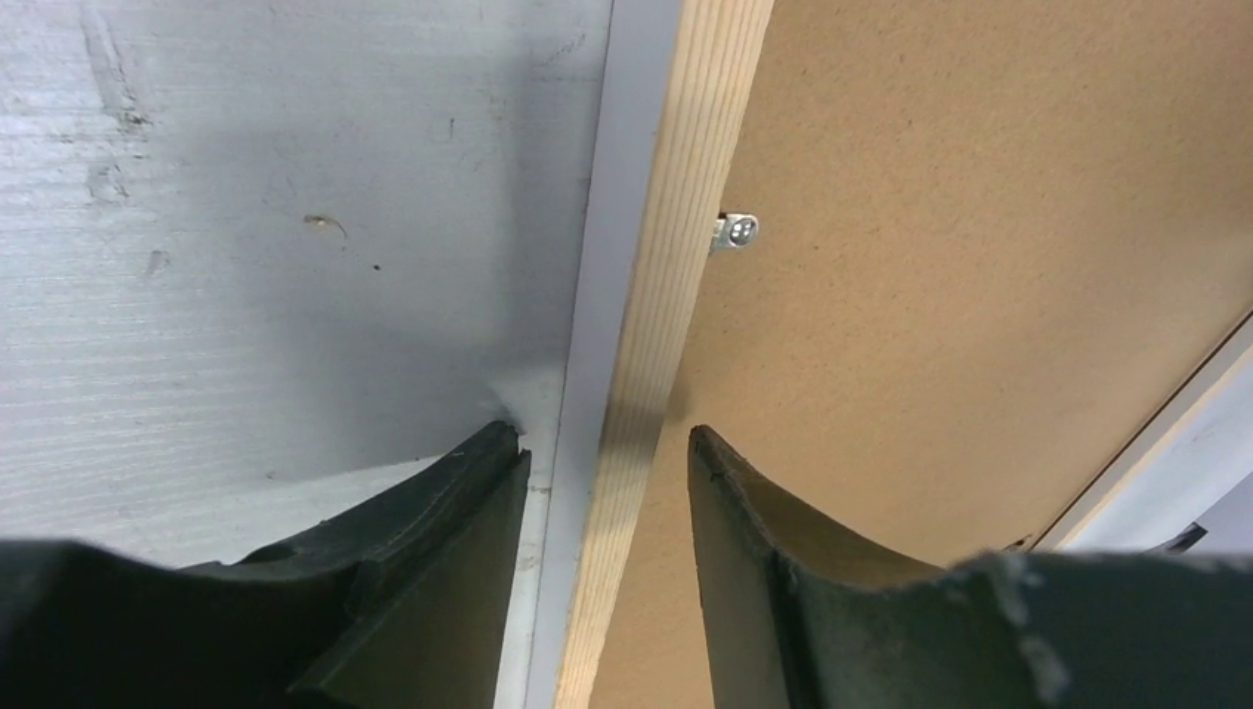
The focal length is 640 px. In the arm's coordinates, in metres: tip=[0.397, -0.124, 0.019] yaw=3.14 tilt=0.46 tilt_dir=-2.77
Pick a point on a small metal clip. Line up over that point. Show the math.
Small metal clip: pixel (738, 225)
Where the gripper would land: (601, 435)
Gap right in the picture ≈ 0.031 m
Gap up in the picture ≈ 0.048 m
Picture right, in the arm's axes = (cos(yaw), sin(yaw)) = (cos(3.14), sin(3.14)) = (-1.000, 0.002)
Picture up, in the arm's axes = (-sin(yaw), cos(yaw)) = (-0.002, -1.000)
Move = gap right × picture right + gap up × picture up = 0.031 × (-1.000, 0.002) + 0.048 × (-0.002, -1.000) = (-0.031, -0.048) m
New position = tip + move = (0.397, -0.124) + (-0.031, -0.048) = (0.366, -0.172) m
Length of the move = √((-0.031)² + (-0.048)²) = 0.057 m
Lined up to begin with (within 0.02 m)? 0.057 ≥ 0.02, so no
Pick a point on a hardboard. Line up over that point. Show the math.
Hardboard: pixel (984, 288)
Where the gripper would land: (601, 435)
Gap right in the picture ≈ 0.117 m
Gap up in the picture ≈ 0.008 m
Picture right, in the arm's axes = (cos(yaw), sin(yaw)) = (cos(3.14), sin(3.14)) = (-1.000, 0.002)
Picture up, in the arm's axes = (-sin(yaw), cos(yaw)) = (-0.002, -1.000)
Move = gap right × picture right + gap up × picture up = 0.117 × (-1.000, 0.002) + 0.008 × (-0.002, -1.000) = (-0.117, -0.008) m
New position = tip + move = (0.397, -0.124) + (-0.117, -0.008) = (0.280, -0.132) m
Length of the move = √((-0.117)² + (-0.008)²) = 0.117 m
Lined up to begin with (within 0.02 m)? 0.117 ≥ 0.02, so no
